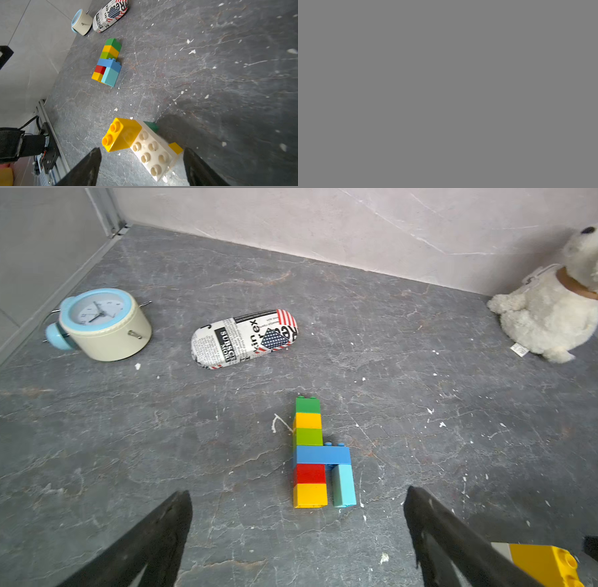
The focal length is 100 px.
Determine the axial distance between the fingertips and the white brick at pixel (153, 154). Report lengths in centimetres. Roughly 1.4 cm ahead of the tips.
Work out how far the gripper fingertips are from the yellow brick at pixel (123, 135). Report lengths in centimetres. Around 2.9 cm, I'd say.
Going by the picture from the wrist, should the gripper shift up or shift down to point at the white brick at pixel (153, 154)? Down, toward the white brick at pixel (153, 154).
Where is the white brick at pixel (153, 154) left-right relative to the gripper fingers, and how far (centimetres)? It's 1.0 cm right.
